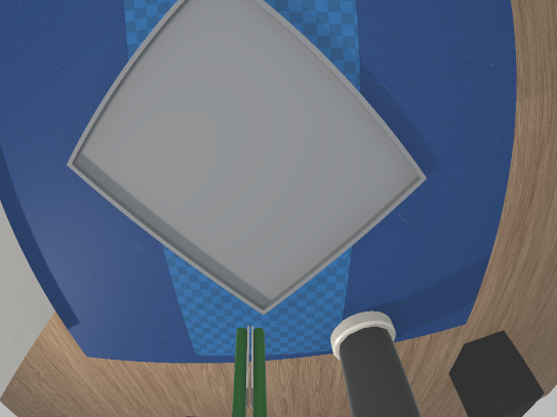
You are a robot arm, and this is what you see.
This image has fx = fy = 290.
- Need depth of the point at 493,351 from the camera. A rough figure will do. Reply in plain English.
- Around 5 feet.
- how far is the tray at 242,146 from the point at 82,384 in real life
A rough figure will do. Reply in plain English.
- Straight line: 9 feet.
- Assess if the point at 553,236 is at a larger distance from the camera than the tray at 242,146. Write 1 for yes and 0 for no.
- 1
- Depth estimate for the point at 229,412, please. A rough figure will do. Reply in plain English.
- About 6 feet.
